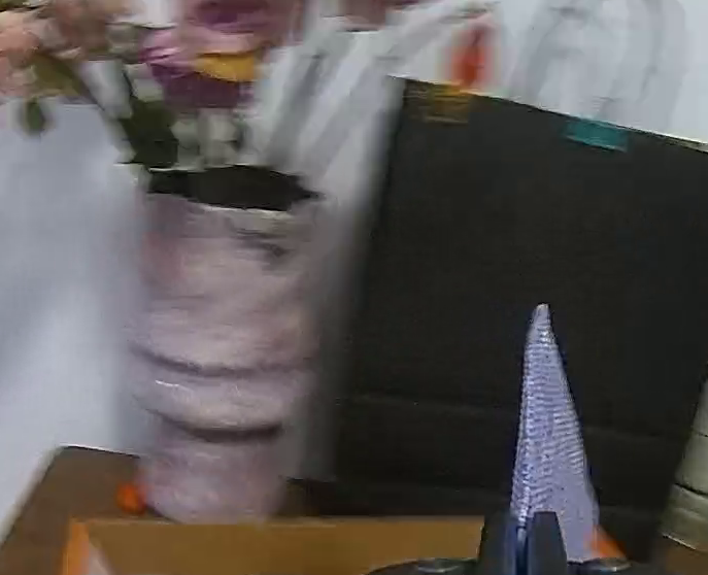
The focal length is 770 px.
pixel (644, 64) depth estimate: 52.6 centimeters
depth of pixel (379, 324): 48.2 centimeters
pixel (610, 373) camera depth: 48.7 centimeters
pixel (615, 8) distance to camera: 51.3 centimeters
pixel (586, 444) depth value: 50.2 centimeters
